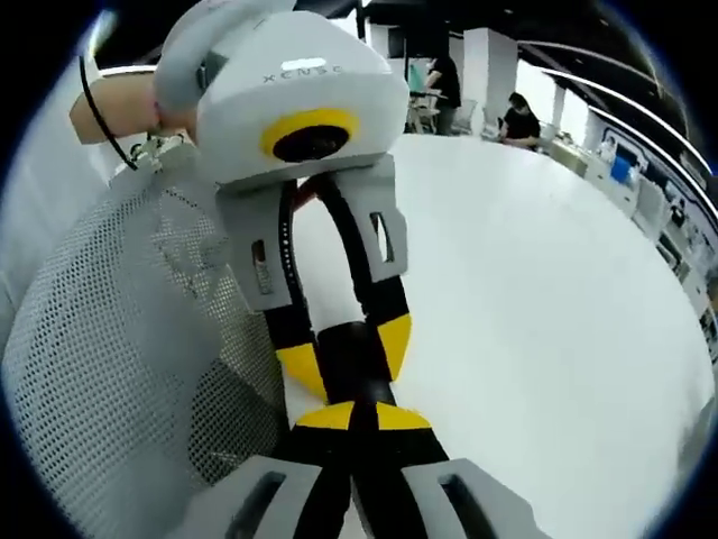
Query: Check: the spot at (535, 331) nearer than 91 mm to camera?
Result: Nope.
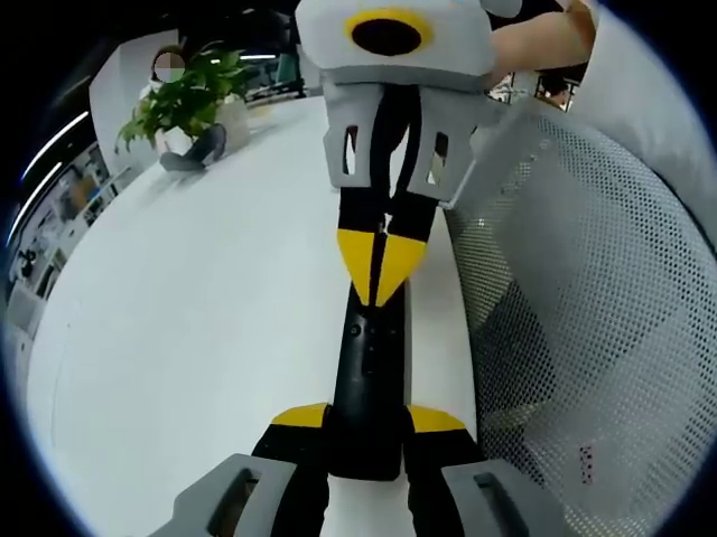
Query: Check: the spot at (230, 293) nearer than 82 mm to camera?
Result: Nope.
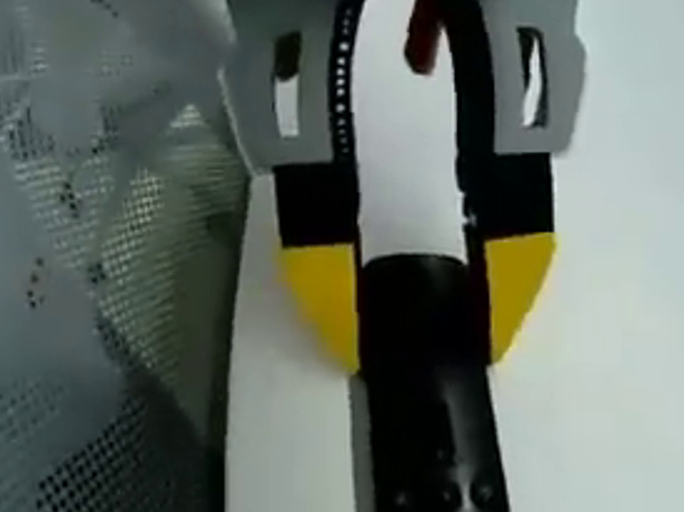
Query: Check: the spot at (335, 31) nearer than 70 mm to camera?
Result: Nope.
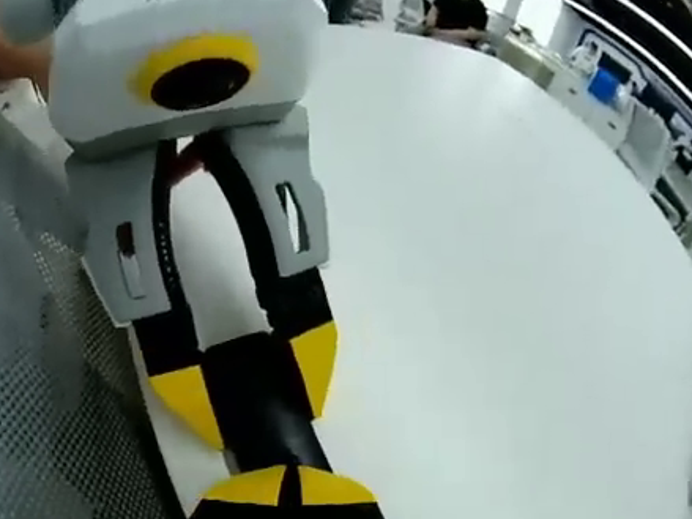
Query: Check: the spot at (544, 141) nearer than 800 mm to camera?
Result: Yep.
